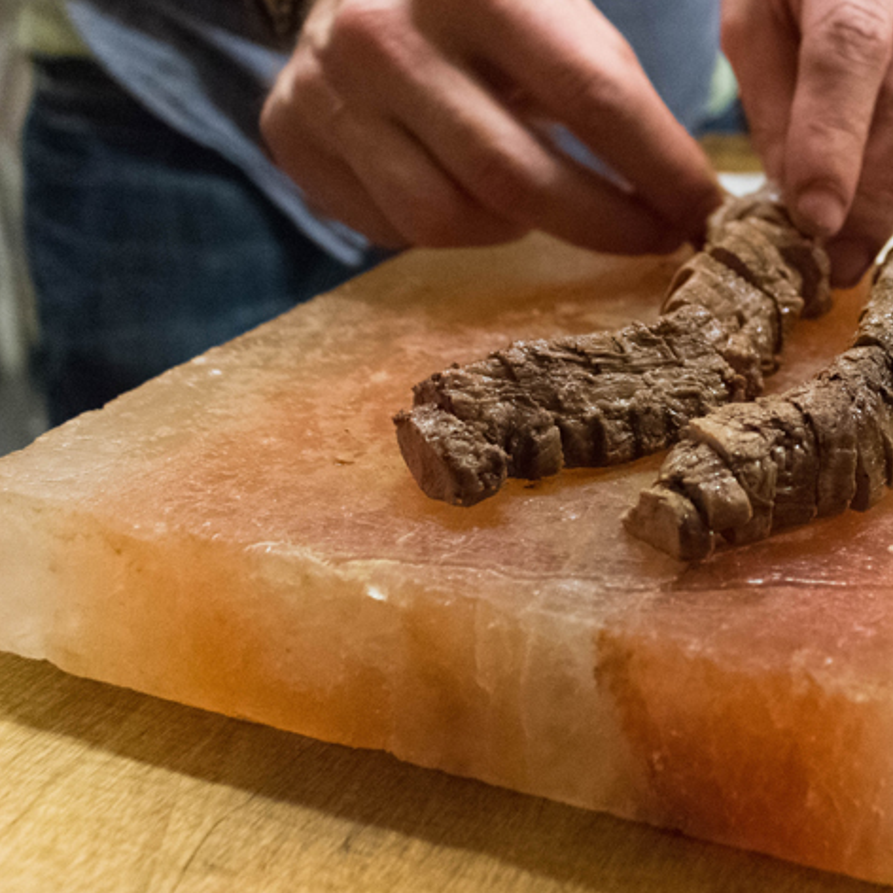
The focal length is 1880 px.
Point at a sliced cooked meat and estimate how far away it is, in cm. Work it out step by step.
Location: (625, 369)
Endpoints: (417, 479), (825, 263)
Apparent size = √((825 − 417)² + (479 − 263)²) = 462 px
Physical size ≈ 11.6 cm
Depth = focal length × physical size ÷ apparent size = 1880 × 11.6 ÷ 462 = 47.2 cm
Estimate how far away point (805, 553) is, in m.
0.44
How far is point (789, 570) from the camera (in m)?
0.43
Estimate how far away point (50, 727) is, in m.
0.44
